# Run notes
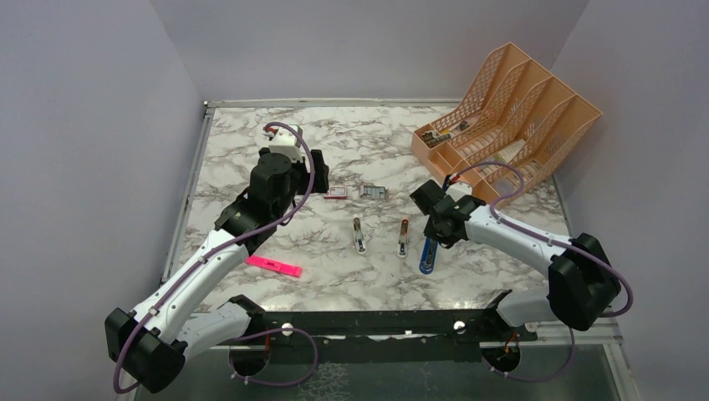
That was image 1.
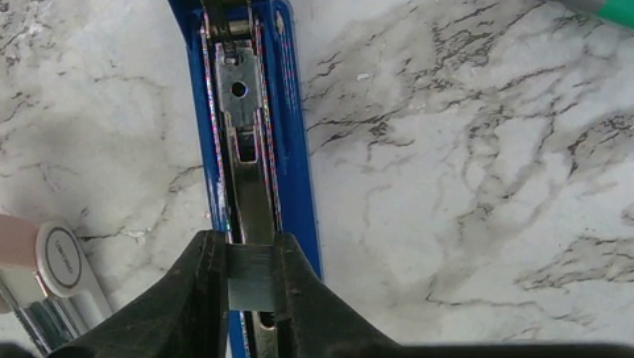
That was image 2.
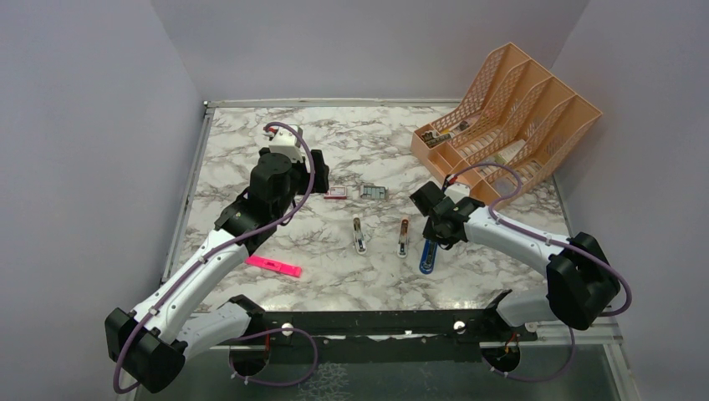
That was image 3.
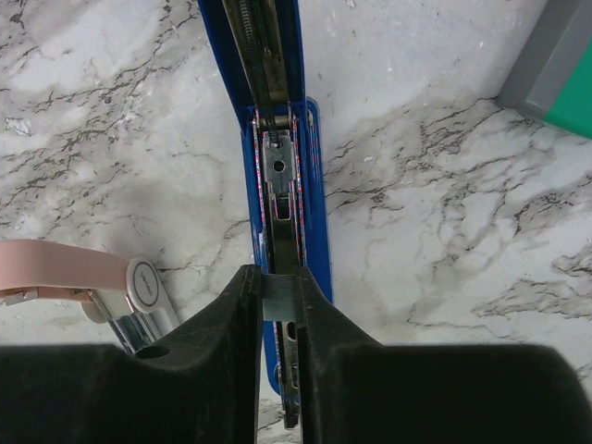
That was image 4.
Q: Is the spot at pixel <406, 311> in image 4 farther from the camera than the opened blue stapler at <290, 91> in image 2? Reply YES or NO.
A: YES
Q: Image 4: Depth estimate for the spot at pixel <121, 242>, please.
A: approximately 191 millimeters
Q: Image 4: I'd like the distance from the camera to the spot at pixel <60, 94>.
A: approximately 167 millimeters
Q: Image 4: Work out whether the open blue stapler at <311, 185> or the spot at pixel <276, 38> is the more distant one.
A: the open blue stapler at <311, 185>
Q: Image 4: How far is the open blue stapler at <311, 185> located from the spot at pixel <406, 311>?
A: approximately 84 millimeters
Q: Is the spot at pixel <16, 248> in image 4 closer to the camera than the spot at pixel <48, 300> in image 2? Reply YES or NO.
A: YES
